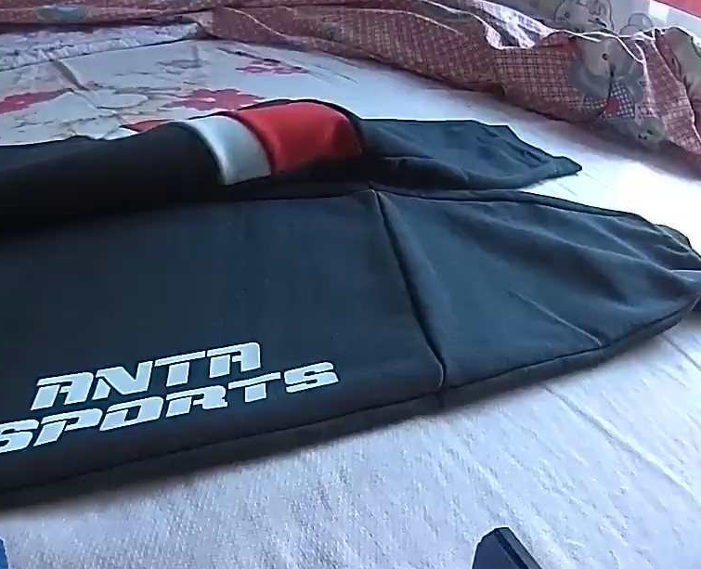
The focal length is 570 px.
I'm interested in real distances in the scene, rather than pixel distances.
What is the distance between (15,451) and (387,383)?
0.140 metres

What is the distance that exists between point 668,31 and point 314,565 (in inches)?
36.52

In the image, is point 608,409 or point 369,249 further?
point 369,249

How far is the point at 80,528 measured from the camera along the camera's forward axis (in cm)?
15.2

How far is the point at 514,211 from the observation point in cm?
41.2

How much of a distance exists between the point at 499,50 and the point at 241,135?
0.590 meters

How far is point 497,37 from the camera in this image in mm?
820

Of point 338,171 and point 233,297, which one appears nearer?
point 233,297

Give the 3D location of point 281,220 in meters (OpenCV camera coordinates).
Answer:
(-0.040, -0.038, 0.336)

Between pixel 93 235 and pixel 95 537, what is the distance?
188 mm

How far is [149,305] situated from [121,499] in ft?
0.348

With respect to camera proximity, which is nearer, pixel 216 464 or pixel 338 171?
pixel 216 464

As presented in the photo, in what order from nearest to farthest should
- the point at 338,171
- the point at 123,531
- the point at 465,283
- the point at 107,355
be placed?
the point at 123,531, the point at 107,355, the point at 465,283, the point at 338,171

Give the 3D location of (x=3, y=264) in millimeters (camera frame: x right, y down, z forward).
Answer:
(-177, -16, 258)

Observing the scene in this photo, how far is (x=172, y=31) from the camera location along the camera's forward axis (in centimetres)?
98.3

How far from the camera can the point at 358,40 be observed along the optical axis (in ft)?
3.009

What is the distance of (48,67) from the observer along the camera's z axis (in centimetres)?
75.2

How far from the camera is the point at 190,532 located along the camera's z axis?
0.529 feet

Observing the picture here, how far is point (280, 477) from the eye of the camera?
0.188 m

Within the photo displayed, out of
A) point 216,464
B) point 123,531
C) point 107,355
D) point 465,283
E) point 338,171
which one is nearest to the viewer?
point 123,531

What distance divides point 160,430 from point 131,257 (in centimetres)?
12.9

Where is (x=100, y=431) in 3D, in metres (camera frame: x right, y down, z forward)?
(-0.084, 0.049, 0.176)

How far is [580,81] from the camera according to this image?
2.441 ft
